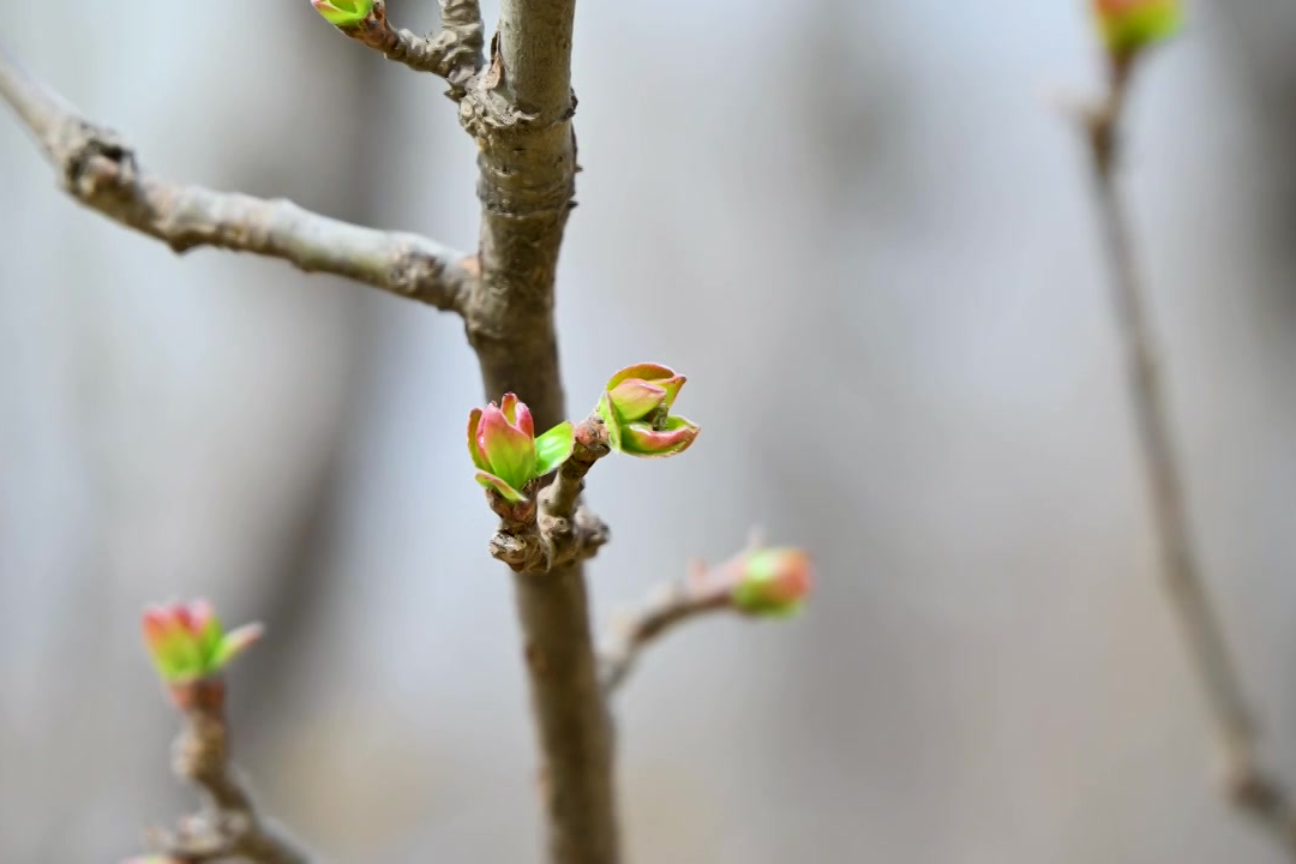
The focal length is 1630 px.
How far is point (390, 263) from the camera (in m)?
0.16
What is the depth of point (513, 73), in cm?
14.3
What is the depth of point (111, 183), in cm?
17.3
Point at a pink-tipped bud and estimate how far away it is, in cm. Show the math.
Location: (191, 641)
Endpoints: (145, 639), (258, 637)
Size in the image = √((258 - 145)² + (639 - 637)²) = 113 px
Actual size ≈ 1.3 cm
Distance from the camera = focal length · actual size / size in the image = 1630 · 1.3 / 113 = 18.8 cm
